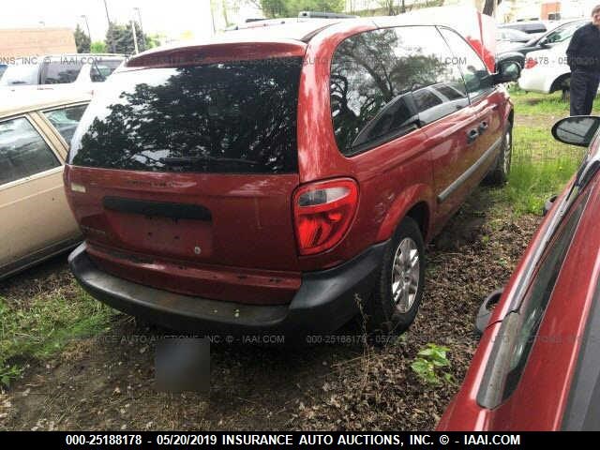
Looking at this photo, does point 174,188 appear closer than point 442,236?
Yes

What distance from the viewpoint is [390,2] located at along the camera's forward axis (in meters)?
22.6

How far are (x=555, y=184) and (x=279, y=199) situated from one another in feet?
13.1

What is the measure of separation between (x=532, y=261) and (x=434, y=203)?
1330 mm

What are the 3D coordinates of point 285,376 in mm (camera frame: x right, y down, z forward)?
(-79, 824, 2469)

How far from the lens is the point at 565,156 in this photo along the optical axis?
18.2ft

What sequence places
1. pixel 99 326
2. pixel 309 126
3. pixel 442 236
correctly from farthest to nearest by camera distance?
pixel 442 236 → pixel 99 326 → pixel 309 126

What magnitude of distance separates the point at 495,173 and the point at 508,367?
4188 mm

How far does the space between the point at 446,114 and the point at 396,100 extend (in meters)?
0.67

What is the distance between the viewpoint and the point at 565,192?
202 centimetres

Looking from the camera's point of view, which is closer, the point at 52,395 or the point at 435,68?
the point at 52,395

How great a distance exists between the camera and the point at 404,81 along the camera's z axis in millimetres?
2689

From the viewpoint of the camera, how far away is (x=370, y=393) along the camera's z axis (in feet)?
7.43

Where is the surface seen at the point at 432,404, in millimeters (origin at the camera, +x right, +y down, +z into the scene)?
(640, 866, 2188)

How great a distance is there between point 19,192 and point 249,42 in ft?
8.50

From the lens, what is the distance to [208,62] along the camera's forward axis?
7.09ft

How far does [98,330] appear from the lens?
3047 millimetres

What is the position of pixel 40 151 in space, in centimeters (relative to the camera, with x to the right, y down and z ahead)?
(-222, -63, 389)

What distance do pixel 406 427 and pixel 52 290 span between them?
2.97 meters

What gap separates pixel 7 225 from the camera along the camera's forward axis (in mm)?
3543

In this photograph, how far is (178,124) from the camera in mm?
2150

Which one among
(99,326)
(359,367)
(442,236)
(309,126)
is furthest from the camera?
(442,236)
